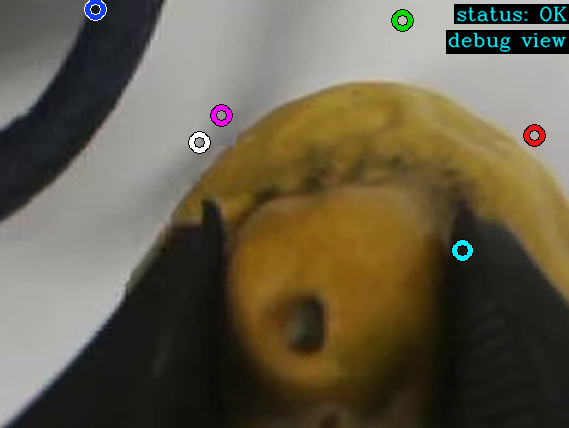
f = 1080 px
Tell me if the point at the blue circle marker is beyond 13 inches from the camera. no
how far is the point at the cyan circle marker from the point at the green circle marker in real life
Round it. around 6 inches
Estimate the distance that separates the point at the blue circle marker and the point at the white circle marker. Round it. around 4 inches
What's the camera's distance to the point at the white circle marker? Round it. around 10 inches
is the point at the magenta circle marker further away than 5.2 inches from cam yes
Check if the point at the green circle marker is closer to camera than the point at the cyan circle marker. no
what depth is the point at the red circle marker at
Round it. around 10 inches
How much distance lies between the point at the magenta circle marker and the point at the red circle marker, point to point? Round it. around 3 inches
